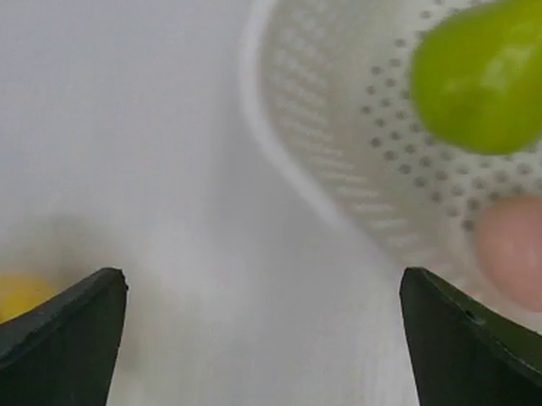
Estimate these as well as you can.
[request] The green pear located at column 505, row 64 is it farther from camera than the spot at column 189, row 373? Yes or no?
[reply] No
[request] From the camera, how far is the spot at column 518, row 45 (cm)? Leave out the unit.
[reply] 24.9
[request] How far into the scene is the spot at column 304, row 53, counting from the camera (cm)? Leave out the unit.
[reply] 31.0
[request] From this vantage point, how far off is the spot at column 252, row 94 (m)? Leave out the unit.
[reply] 0.276
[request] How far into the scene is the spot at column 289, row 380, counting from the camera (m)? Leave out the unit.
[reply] 0.345
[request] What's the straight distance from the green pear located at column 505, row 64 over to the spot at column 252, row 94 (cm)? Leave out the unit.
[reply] 11.7
